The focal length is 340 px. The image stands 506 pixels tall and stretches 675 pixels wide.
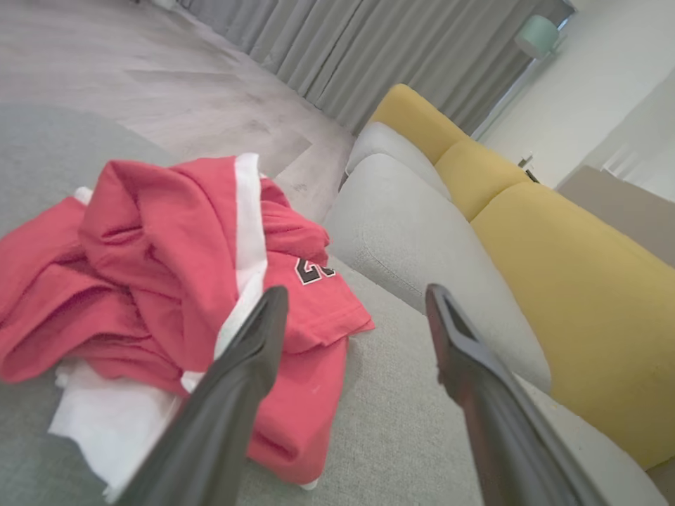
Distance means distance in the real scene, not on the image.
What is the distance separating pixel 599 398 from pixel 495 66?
3321 millimetres

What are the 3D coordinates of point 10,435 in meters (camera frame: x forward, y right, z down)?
(0.133, -0.130, 0.073)

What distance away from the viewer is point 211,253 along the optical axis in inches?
6.61

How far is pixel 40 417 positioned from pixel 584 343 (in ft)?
3.117

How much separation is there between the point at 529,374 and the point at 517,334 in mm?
86

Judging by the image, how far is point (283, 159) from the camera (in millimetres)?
1728

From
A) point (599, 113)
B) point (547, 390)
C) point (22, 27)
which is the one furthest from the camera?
point (599, 113)

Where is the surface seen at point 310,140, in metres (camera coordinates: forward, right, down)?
(2.337, -0.176, -0.751)

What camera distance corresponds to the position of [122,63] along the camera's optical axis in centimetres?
144.6

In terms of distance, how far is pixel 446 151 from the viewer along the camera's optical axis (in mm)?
2614

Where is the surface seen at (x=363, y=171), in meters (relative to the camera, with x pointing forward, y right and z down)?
(1.231, 0.095, -0.287)

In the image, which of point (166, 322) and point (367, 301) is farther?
point (367, 301)

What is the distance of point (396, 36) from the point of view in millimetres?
3123

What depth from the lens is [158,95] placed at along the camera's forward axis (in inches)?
55.93

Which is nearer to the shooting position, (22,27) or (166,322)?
(166,322)

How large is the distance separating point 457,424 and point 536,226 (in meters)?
1.115

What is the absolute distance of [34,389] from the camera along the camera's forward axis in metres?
0.147

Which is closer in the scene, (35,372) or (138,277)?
(35,372)

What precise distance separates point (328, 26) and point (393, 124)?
1241 mm

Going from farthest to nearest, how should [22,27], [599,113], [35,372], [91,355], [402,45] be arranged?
[402,45] → [599,113] → [22,27] → [91,355] → [35,372]

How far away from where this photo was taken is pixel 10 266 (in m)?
0.146

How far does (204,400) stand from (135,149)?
375 mm

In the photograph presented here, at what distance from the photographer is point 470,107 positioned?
130.12 inches
